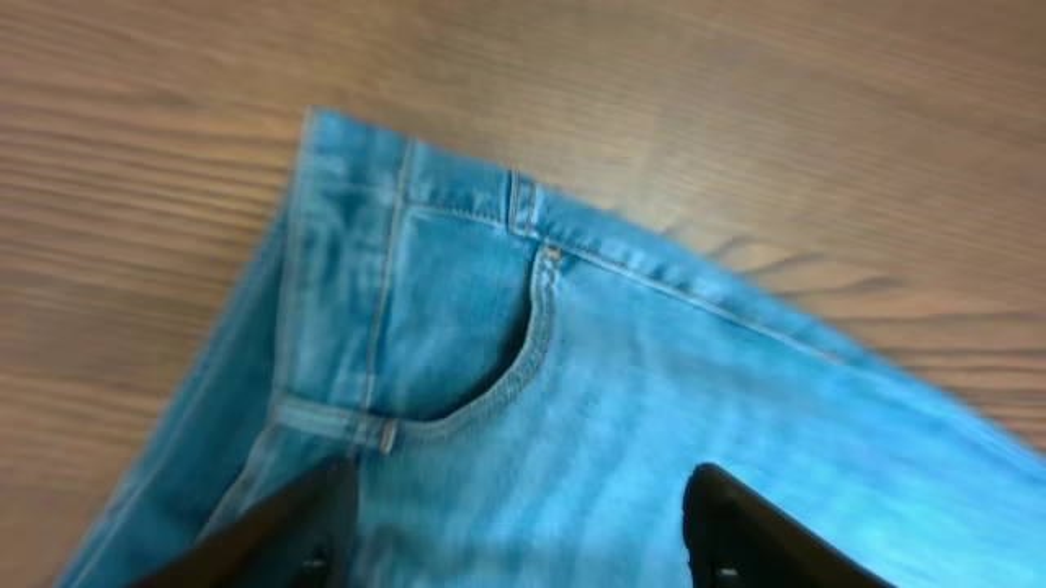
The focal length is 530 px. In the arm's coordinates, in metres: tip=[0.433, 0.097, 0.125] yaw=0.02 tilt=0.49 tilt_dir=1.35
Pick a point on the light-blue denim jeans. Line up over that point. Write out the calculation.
Light-blue denim jeans: pixel (478, 340)
Where the gripper would land: (482, 381)
Offset right in the image ≈ -0.003 m
Offset up in the image ≈ 0.017 m
Image right, in the arm's axes = (cos(yaw), sin(yaw)) = (cos(0.02), sin(0.02)) = (1.000, 0.020)
Image up, in the arm's axes = (-sin(yaw), cos(yaw)) = (-0.020, 1.000)
Move = offset right × image right + offset up × image up = -0.003 × (1.000, 0.020) + 0.017 × (-0.020, 1.000) = (-0.003, 0.017) m
Goal = tip + move = (0.433, 0.097) + (-0.003, 0.017) = (0.430, 0.114) m
Length of the move = √((-0.003)² + 0.017²) = 0.017 m
Already lined up (within 0.02 m)? 0.017 < 0.02, so yes
